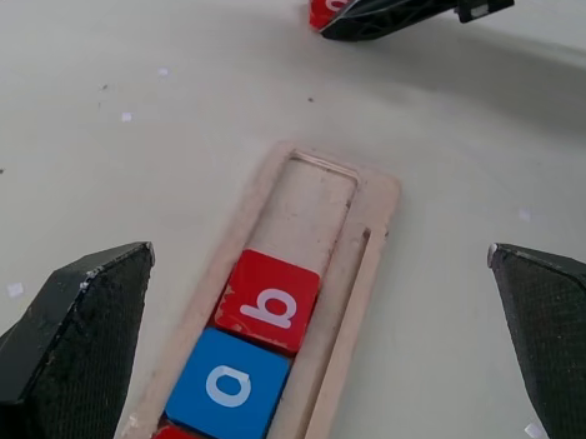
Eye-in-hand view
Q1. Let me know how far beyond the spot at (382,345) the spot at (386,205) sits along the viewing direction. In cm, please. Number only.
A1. 3.0

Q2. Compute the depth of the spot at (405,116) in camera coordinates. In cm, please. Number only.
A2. 25.1

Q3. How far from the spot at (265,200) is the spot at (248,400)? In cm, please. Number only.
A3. 8.2

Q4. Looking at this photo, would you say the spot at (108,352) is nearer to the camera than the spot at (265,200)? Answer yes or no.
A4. Yes

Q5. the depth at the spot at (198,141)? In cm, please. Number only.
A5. 22.7

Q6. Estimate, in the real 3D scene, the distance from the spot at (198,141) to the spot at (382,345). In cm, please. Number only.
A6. 12.2

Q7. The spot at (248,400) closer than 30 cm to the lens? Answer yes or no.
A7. Yes

